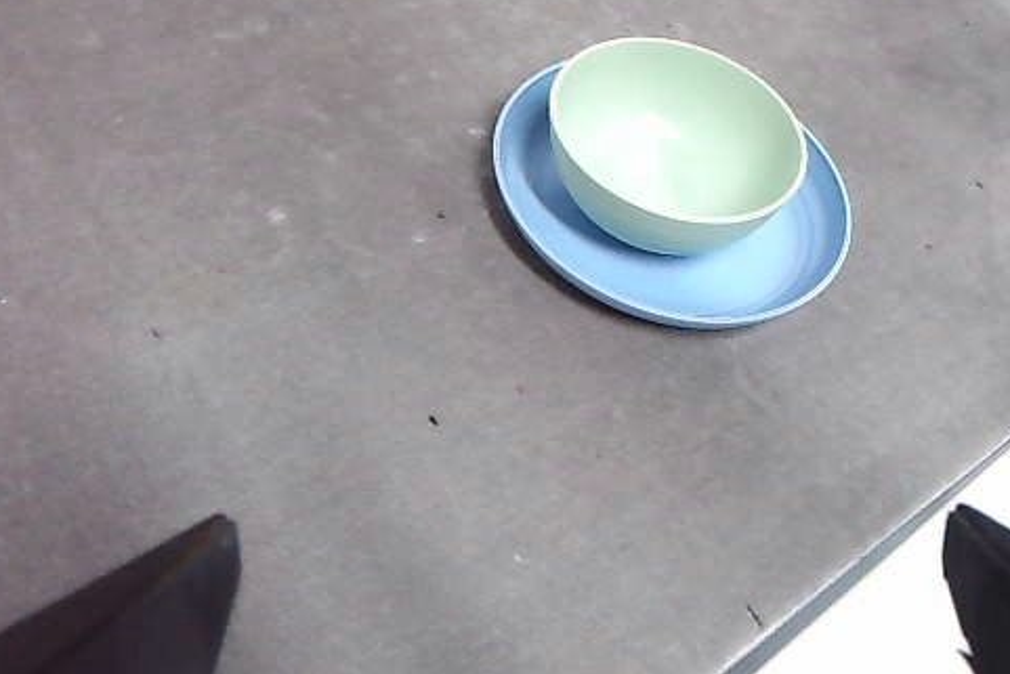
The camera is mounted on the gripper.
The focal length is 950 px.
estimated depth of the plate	507 mm.
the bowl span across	136 mm.
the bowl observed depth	546 mm.
